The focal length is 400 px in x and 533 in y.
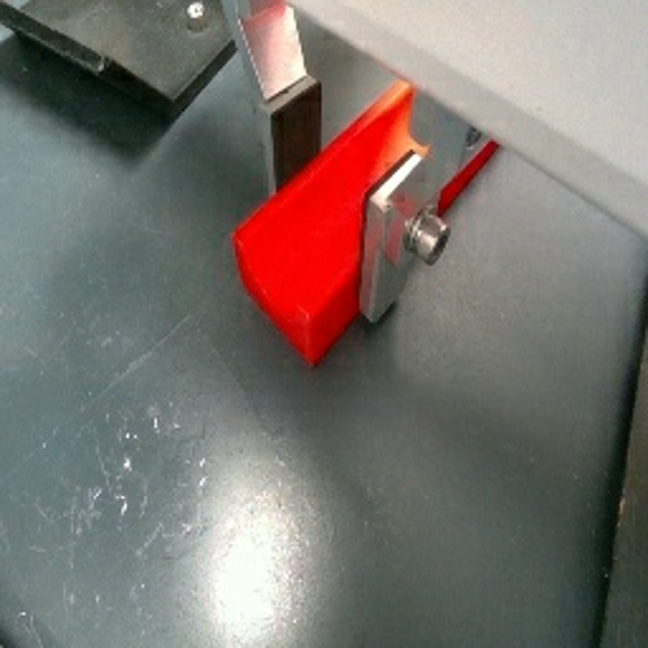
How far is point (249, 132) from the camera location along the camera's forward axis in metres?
0.187

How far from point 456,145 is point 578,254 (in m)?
0.085

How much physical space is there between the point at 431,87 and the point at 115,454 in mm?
120

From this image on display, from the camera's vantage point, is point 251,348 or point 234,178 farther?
point 234,178

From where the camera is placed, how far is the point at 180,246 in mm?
160

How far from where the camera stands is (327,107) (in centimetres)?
19.3

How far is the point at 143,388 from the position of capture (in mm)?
135

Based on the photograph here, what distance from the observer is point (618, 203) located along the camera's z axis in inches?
2.28

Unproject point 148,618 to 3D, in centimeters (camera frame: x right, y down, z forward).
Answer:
(-4.6, 6.1, 10.8)

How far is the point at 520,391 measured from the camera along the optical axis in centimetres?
13.3

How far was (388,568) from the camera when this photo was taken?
11.2 cm

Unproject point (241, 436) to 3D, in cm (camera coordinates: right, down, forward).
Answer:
(-2.4, 2.7, 12.8)

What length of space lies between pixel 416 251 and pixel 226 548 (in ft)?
0.286

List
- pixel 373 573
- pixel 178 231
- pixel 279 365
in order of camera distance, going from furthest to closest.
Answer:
pixel 178 231 → pixel 279 365 → pixel 373 573

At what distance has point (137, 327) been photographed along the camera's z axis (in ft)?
0.474

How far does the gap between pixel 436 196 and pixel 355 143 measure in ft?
0.173

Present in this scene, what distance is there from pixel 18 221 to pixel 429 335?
17.2 cm

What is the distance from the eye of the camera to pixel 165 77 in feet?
0.636

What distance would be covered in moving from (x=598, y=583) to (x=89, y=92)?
25.9cm

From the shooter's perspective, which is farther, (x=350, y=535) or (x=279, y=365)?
(x=279, y=365)

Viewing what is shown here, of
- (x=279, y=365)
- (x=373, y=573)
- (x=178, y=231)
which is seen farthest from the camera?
(x=178, y=231)

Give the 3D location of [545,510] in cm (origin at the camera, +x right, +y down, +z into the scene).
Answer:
(6.9, 4.2, 11.7)
